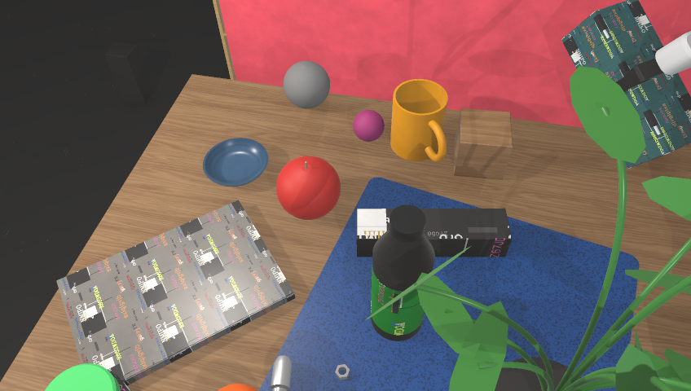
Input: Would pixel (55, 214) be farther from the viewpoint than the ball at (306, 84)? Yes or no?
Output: yes
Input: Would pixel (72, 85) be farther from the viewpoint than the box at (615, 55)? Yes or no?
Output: yes
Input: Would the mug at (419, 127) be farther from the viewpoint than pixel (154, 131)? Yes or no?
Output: no
